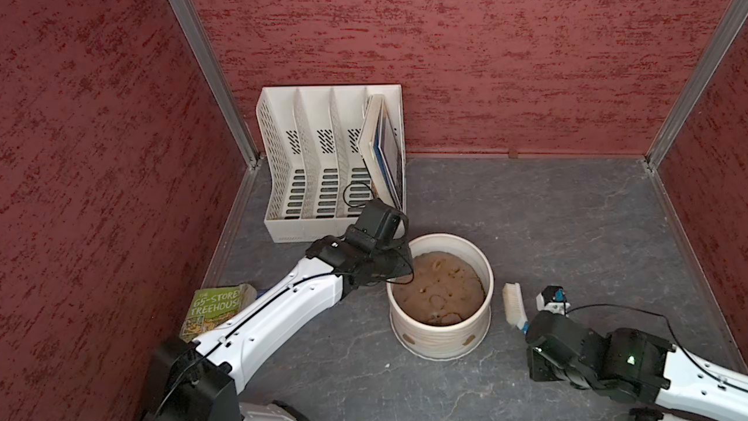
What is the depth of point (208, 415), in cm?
40.1
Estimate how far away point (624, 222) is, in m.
1.10
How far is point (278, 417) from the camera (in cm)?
61.5
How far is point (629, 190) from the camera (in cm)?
116.9
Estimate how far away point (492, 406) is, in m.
0.81
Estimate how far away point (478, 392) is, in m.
0.83
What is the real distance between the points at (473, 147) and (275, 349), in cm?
88.0
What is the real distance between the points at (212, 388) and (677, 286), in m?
0.97
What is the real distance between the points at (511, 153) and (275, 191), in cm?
67.4
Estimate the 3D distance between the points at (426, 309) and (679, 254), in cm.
66.0
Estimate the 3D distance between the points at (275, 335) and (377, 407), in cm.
41.5
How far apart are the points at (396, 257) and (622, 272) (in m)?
0.58
